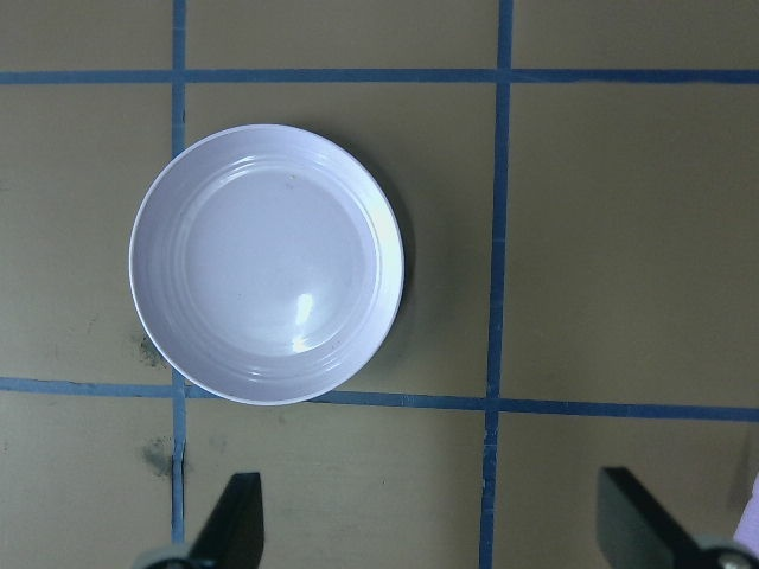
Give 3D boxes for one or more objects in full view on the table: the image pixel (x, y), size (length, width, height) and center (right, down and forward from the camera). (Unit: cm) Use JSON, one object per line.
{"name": "white plate", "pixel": [266, 261], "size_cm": [19.6, 19.4, 2.3], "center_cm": [-8.2, -1.4, 40.7]}

